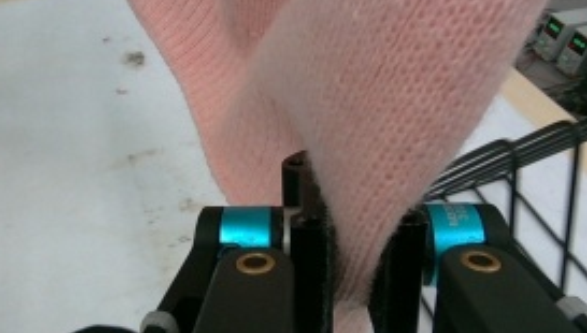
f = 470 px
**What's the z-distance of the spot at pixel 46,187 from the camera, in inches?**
14.5 in.

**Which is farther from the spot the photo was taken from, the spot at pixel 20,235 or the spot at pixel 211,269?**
The spot at pixel 20,235.

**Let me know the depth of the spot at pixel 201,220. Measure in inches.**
3.6 in.

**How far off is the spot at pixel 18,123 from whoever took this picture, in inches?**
16.3 in.

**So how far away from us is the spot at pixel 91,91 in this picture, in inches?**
17.7 in.

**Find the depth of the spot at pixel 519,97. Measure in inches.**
19.6 in.

